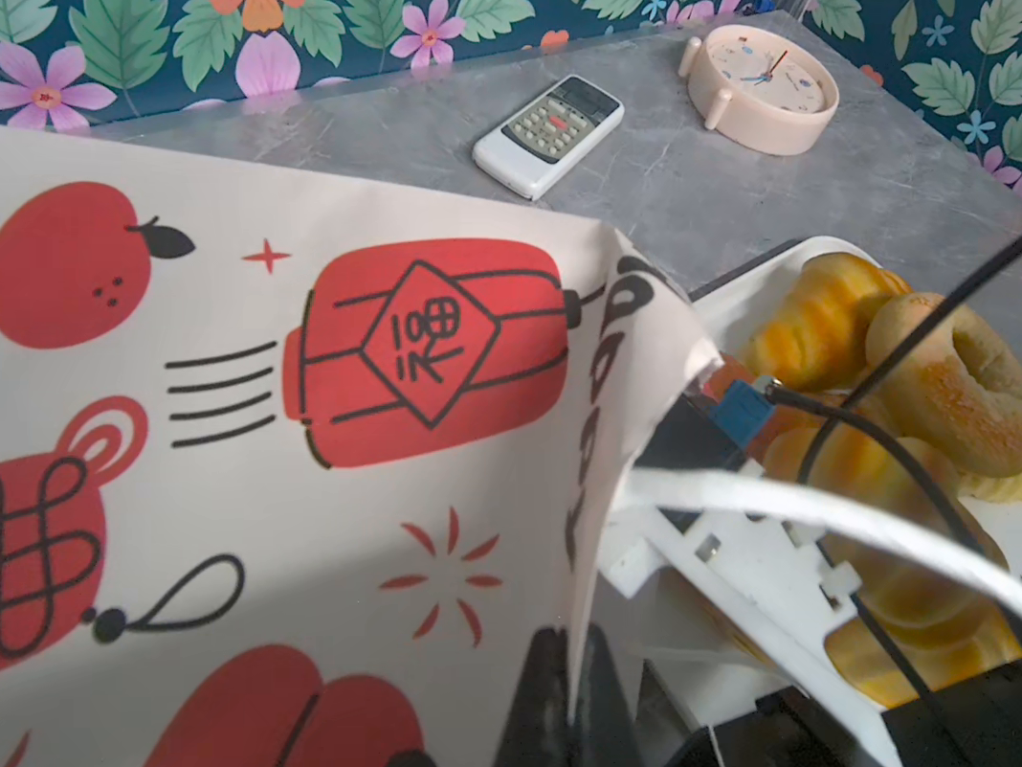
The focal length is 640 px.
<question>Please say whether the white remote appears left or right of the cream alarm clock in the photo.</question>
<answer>left</answer>
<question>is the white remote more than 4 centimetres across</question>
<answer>yes</answer>
